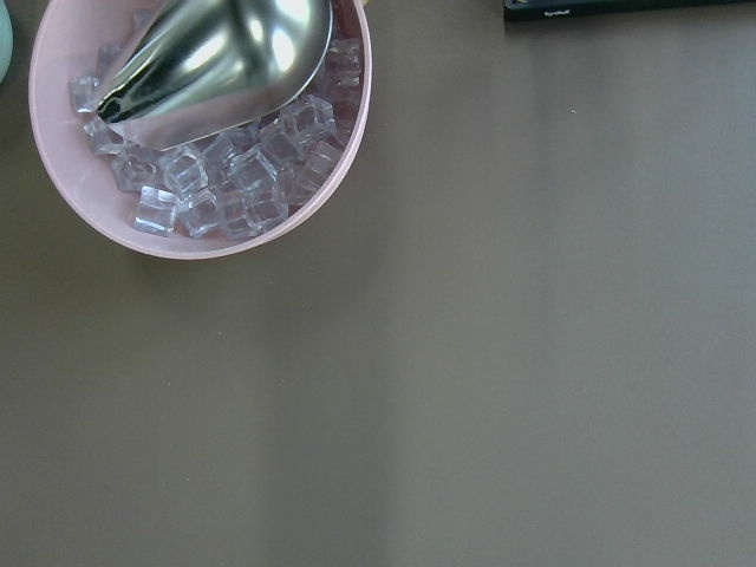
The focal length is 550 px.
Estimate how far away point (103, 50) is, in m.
0.348
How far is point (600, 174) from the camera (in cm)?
35.7
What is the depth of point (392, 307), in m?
0.376
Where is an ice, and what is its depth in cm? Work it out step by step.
Location: (158, 206)
Endpoints: (151, 233), (162, 191)
Apparent size = √((162 − 151)² + (233 − 191)²) = 43 px
True size ≈ 2.8 cm
Distance from the camera = focal length × true size / apparent size = 550 × 2.8 / 43 = 35.8 cm
